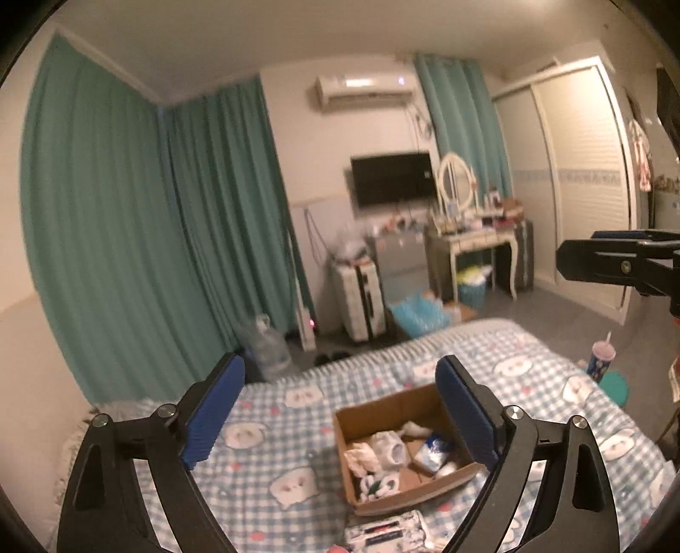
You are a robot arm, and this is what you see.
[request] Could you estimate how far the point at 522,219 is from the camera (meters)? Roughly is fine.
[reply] 1.90 meters
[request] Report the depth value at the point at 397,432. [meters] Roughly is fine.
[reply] 0.45 meters
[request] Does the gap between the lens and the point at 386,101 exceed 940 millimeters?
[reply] yes
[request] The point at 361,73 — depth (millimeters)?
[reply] 1793 millimeters
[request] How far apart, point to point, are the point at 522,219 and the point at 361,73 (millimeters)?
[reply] 1975 millimeters
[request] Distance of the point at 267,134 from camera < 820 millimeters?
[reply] no
